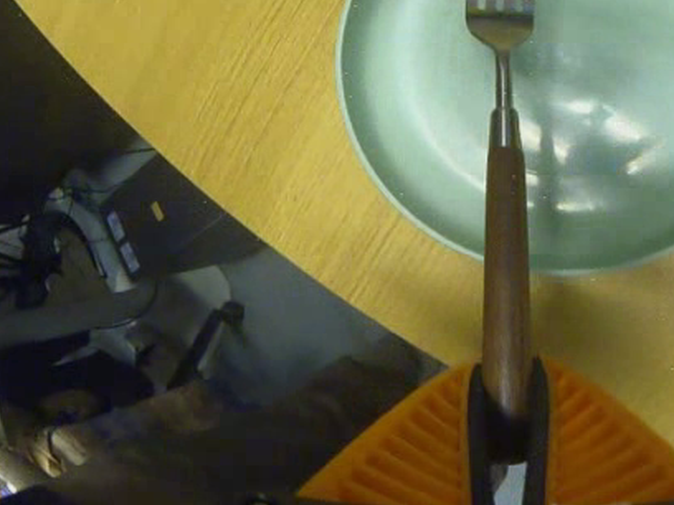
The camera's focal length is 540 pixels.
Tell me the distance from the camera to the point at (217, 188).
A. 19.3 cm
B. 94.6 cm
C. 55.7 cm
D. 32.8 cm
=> D. 32.8 cm
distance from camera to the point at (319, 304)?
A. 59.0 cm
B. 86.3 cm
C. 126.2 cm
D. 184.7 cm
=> C. 126.2 cm
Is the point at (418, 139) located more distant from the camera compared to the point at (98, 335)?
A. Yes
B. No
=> B. No
